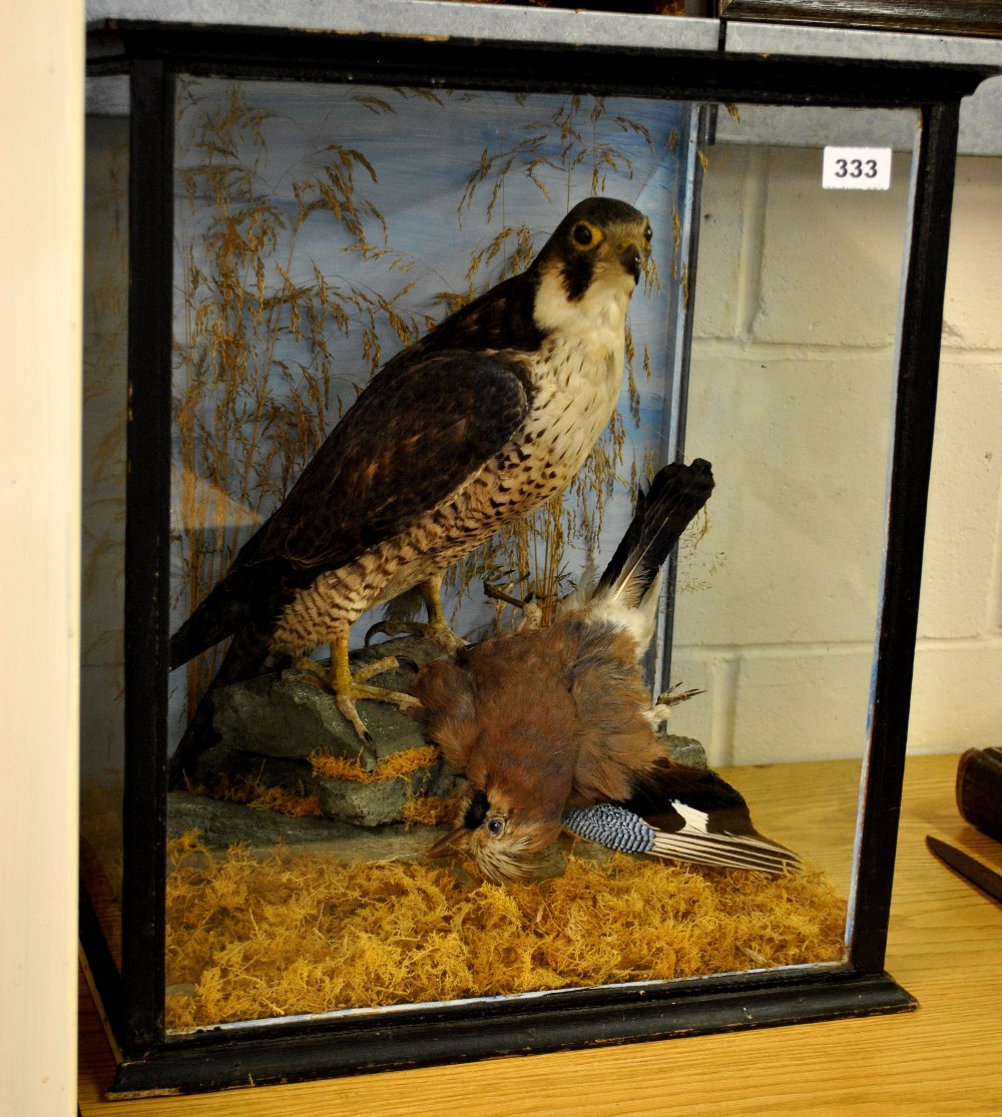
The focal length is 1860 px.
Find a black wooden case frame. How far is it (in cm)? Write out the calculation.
Location: (152, 563)
Endpoints: (410, 1064), (574, 47)
Apparent span = √((574 − 410)² + (1064 − 47)²) = 1030 px
Real span ≈ 60.6 cm
Distance from the camera = focal length × real span ÷ apparent span = 1860 × 60.6 ÷ 1030 = 109.4 cm
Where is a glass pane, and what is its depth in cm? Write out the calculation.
Location: (269, 402)
Endpoints: (436, 999), (476, 94)
Apparent span = √((476 − 436)² + (999 − 94)²) = 906 px
Real span ≈ 54.4 cm
Distance from the camera = focal length × real span ÷ apparent span = 1860 × 54.4 ÷ 906 = 111.7 cm
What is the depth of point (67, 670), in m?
0.968
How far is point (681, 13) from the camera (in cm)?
131.3
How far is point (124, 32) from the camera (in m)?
0.985
